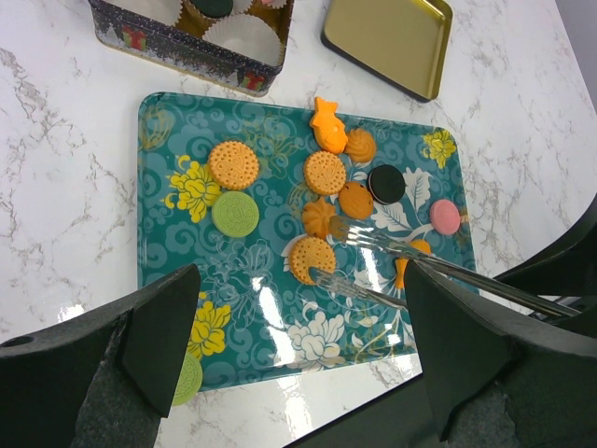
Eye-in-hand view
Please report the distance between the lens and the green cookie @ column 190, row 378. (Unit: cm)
Approximately 29.6cm.

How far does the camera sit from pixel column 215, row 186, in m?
0.348m or so.

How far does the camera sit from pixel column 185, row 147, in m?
I'd say 0.344m.

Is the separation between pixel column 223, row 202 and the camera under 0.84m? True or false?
True.

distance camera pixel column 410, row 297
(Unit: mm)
About 138mm.

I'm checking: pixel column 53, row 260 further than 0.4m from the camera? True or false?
False.

